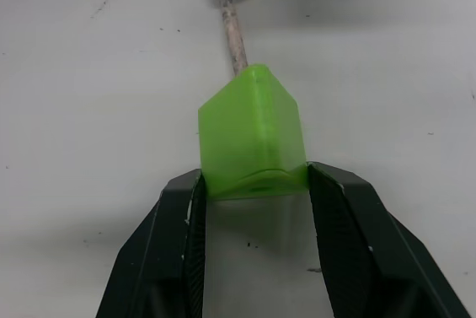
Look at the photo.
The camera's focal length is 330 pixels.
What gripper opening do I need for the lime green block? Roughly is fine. 1 inch
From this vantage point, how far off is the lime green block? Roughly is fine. 3 inches
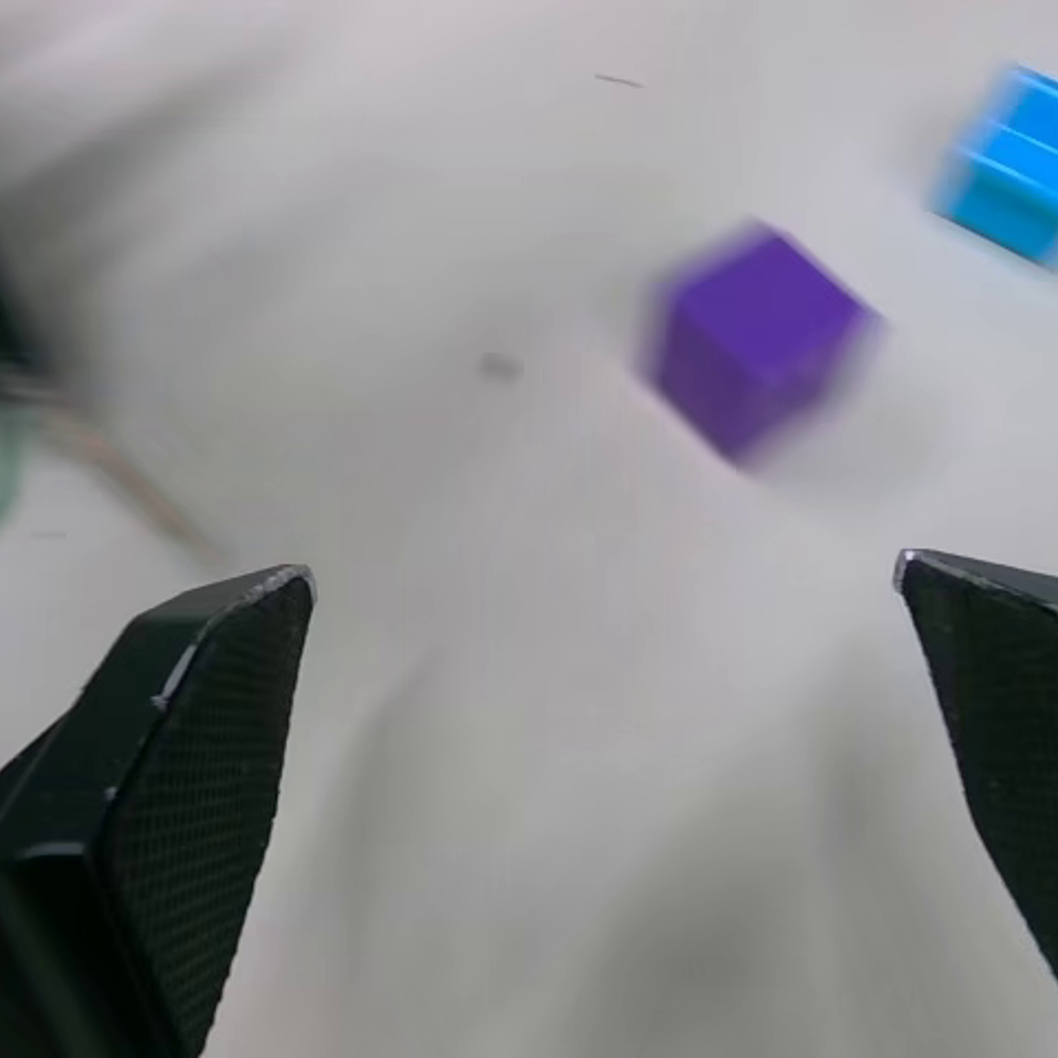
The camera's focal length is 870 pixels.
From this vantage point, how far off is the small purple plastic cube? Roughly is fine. 6 inches
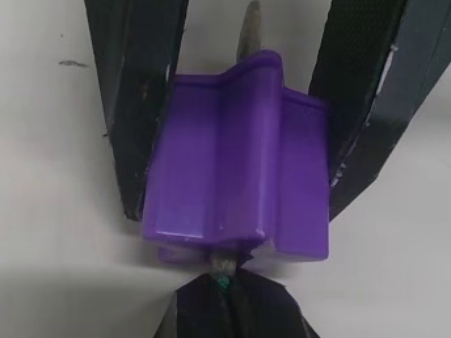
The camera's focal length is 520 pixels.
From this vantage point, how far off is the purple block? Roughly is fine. 3 inches
